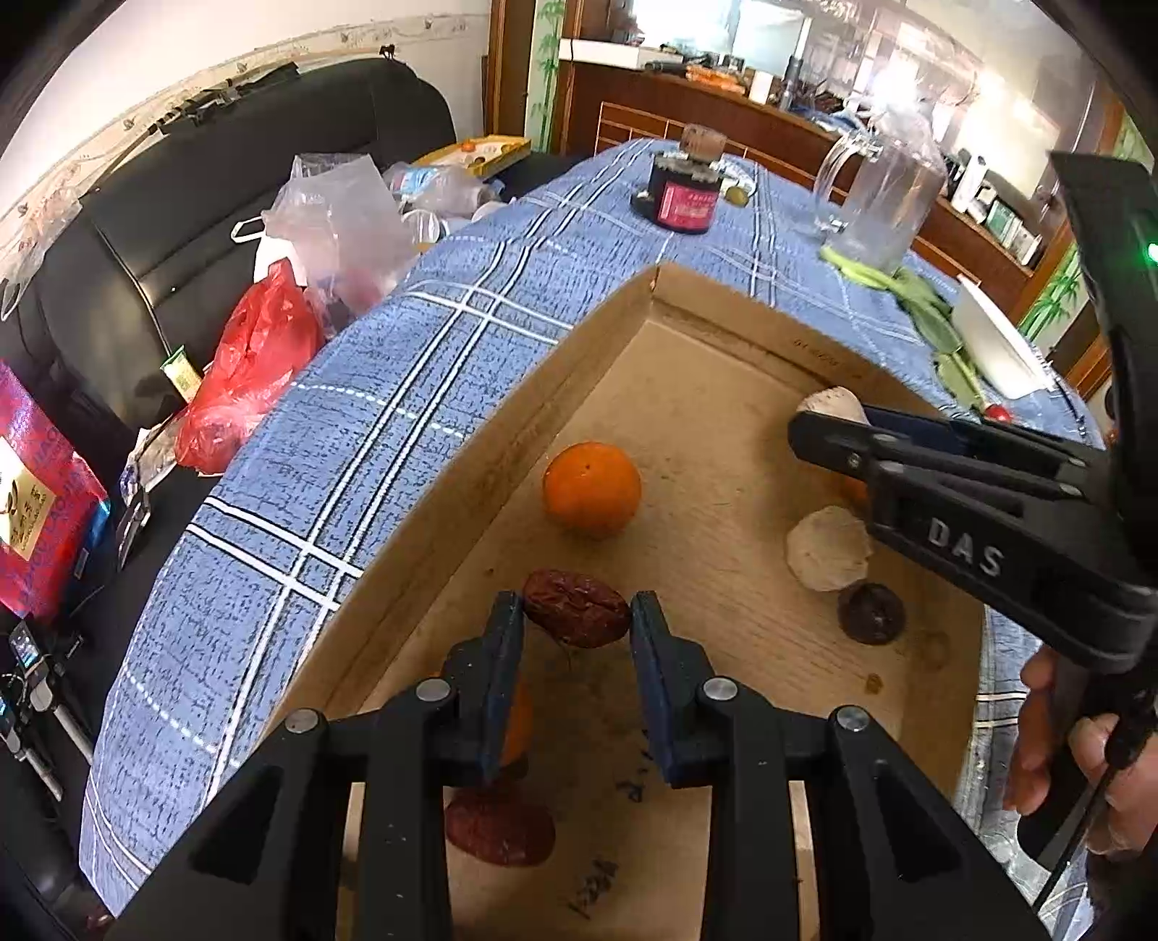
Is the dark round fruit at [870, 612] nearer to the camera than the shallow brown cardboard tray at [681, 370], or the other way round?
dark round fruit

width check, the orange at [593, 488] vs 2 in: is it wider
no

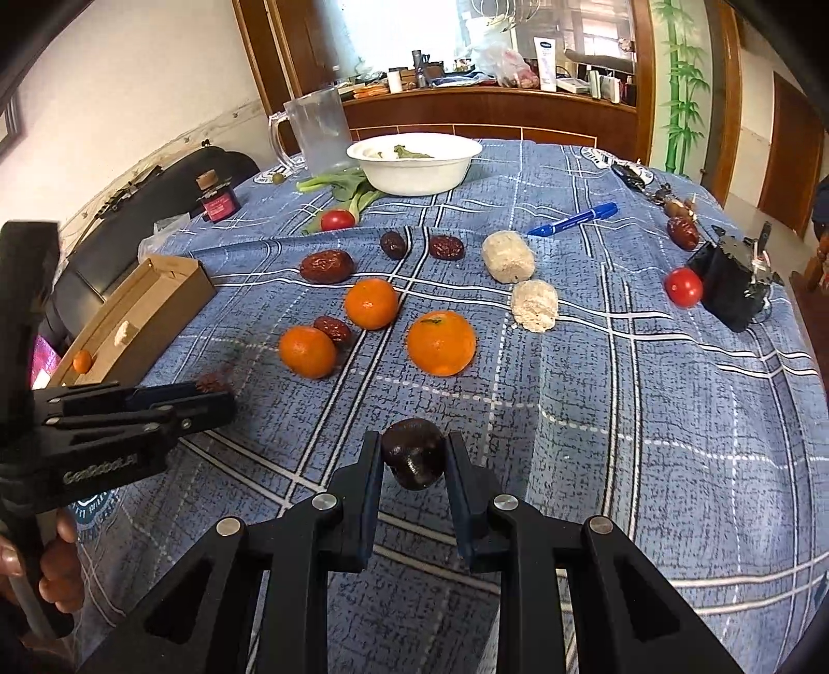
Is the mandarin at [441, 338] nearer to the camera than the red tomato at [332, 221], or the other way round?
mandarin

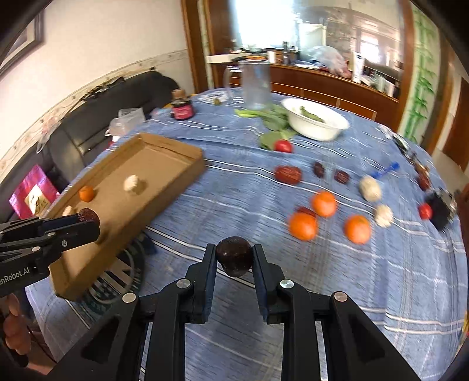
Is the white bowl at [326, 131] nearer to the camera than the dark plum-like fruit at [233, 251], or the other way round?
dark plum-like fruit

